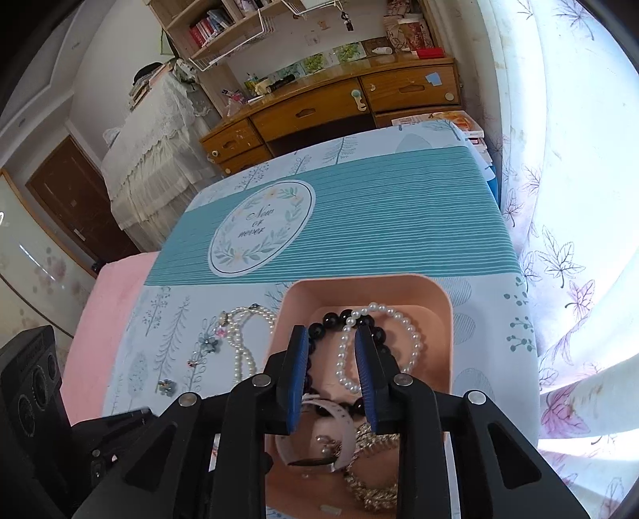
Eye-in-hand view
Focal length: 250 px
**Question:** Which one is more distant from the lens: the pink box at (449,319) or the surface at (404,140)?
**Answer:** The surface at (404,140), by depth.

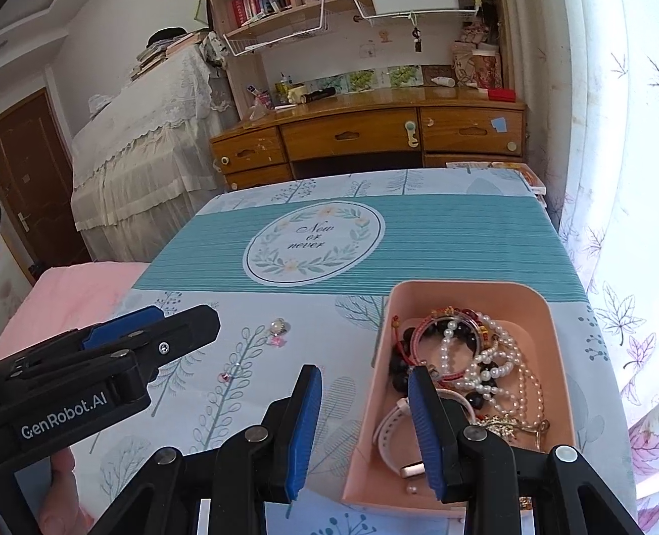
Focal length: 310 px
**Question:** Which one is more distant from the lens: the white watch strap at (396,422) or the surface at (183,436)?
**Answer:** The surface at (183,436), by depth.

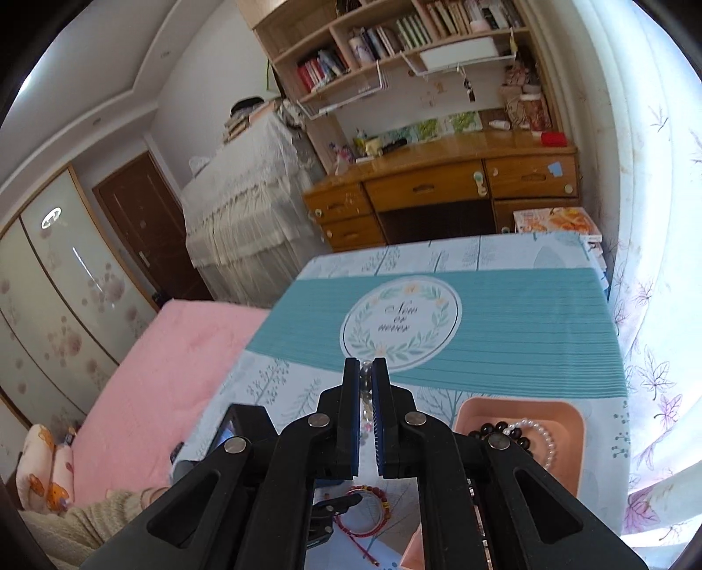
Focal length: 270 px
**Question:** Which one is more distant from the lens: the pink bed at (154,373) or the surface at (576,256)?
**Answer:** The pink bed at (154,373), by depth.

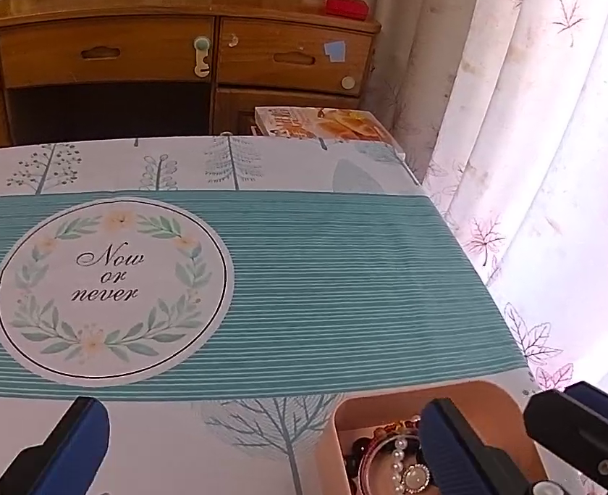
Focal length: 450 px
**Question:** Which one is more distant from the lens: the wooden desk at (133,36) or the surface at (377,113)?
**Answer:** The surface at (377,113), by depth.

